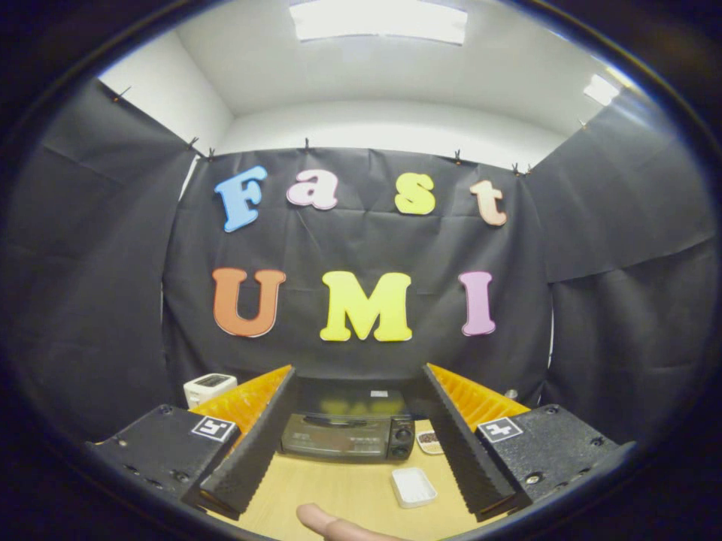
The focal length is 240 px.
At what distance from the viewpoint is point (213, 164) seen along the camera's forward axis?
1045 millimetres

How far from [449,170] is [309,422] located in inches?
53.73

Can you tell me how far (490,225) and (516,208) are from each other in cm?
23.3

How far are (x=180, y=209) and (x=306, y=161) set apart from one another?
27.79 inches

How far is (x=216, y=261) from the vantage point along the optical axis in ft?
3.008

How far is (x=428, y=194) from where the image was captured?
107.4 centimetres

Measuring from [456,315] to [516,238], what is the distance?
21.40 inches

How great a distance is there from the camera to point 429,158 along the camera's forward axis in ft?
3.765

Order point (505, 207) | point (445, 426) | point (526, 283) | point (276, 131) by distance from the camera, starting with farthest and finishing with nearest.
point (276, 131) > point (505, 207) > point (526, 283) > point (445, 426)

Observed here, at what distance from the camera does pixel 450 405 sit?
9.0cm

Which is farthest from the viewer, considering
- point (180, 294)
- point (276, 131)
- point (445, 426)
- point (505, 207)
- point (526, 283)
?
point (276, 131)

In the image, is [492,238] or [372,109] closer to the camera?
[492,238]

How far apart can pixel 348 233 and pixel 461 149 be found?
3.402 ft

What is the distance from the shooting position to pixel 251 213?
0.995 metres

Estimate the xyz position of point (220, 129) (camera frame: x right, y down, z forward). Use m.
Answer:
(-1.238, -1.433, 1.487)

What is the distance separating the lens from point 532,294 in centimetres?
91.8

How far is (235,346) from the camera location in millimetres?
824

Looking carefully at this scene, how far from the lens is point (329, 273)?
953 millimetres

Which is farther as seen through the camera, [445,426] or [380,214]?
[380,214]

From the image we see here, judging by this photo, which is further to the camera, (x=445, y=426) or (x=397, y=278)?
(x=397, y=278)

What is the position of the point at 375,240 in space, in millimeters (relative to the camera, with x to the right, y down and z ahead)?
(61, -145, 1000)

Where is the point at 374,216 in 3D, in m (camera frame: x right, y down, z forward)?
(0.057, -0.268, 1.028)

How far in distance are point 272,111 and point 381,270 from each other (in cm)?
194.5
